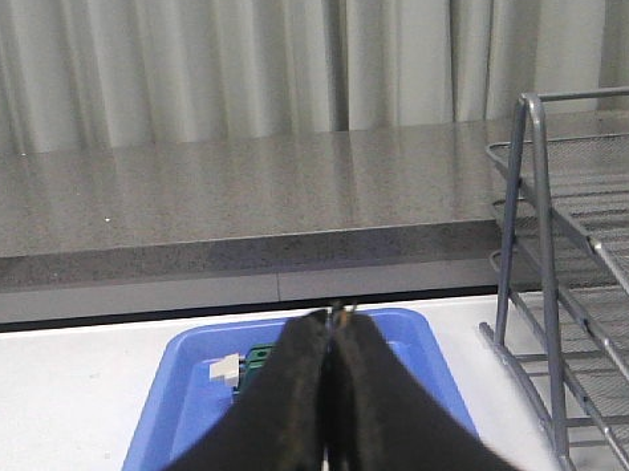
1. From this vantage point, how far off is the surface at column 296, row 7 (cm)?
123 cm
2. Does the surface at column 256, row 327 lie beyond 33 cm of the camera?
yes
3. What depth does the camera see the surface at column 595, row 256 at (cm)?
40 cm
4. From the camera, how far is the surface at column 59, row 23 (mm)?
1261 mm
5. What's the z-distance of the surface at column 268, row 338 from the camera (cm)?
68 cm
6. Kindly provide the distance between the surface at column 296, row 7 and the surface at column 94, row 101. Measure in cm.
45 cm
